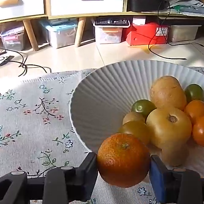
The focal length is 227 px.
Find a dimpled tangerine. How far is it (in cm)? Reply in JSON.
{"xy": [124, 160], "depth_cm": 13.0}
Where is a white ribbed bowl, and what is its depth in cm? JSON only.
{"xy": [99, 112], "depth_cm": 25.3}
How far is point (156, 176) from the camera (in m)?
0.119
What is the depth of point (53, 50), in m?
1.108
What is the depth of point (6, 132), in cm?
24.3
